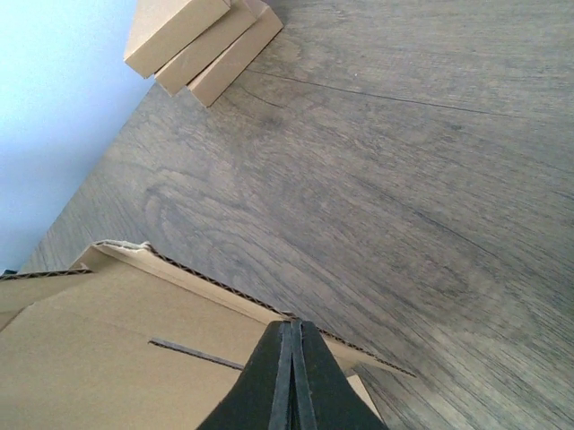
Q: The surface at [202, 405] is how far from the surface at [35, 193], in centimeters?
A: It comes to 61.1 centimeters.
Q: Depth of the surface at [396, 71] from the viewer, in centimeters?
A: Around 28.0 centimeters.
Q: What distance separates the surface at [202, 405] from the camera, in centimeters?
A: Looks like 14.4 centimeters.
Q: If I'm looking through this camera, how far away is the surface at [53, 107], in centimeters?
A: Close to 56.2 centimeters.
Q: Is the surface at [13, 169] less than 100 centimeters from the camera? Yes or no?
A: yes
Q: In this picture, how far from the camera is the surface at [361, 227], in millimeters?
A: Roughly 237 millimeters from the viewpoint.
